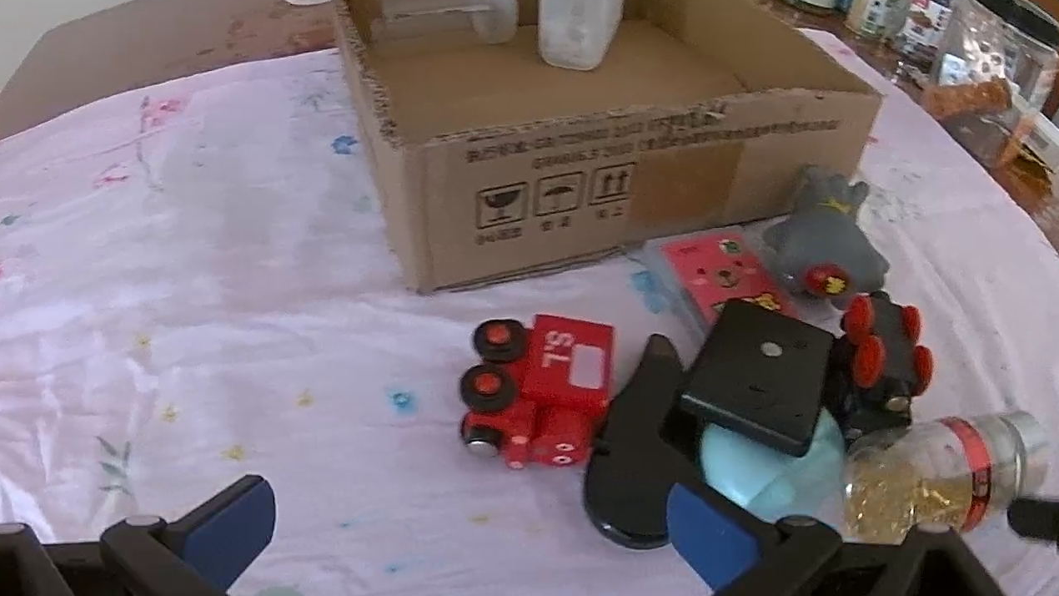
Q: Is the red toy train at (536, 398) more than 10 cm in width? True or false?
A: False.
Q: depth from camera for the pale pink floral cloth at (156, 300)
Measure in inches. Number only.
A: 10.0
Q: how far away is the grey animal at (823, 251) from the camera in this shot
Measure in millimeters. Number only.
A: 233
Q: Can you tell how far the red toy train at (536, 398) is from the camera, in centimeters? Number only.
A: 19.9
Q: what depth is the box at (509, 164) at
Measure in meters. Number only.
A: 0.218
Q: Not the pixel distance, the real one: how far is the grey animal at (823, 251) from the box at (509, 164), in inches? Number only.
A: 5.5
